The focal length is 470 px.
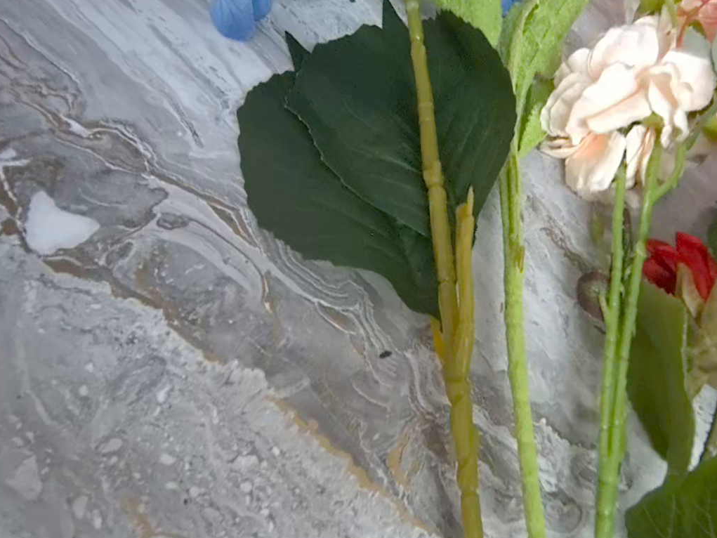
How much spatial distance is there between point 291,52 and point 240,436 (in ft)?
0.50

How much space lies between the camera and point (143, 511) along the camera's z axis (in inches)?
5.98

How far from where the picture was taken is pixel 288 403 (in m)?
0.17

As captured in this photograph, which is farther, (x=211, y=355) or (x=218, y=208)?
(x=218, y=208)

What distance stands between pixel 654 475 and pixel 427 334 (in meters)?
0.11

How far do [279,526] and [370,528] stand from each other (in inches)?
1.15

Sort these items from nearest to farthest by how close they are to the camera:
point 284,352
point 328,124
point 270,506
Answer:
1. point 270,506
2. point 284,352
3. point 328,124

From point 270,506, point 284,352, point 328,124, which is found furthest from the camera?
point 328,124

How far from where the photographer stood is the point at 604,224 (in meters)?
0.21

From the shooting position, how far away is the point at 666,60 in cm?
17.9

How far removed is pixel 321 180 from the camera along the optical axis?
0.619 feet

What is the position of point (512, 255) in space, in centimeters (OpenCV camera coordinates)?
(6.0, -0.5, 17.5)

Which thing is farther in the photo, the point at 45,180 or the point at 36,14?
the point at 36,14

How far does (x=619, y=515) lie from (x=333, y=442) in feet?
0.38

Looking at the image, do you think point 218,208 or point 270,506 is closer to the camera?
point 270,506

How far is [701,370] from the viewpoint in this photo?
0.539 ft

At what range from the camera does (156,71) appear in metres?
0.22

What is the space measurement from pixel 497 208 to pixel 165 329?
13.9 cm

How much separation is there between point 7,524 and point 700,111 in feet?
0.90

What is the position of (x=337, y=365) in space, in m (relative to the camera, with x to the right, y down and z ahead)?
(-0.007, 0.034, 0.176)

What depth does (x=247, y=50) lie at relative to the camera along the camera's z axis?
0.23 m

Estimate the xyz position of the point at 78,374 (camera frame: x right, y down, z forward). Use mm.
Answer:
(-84, 32, 167)

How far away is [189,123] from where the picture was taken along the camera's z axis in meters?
0.21
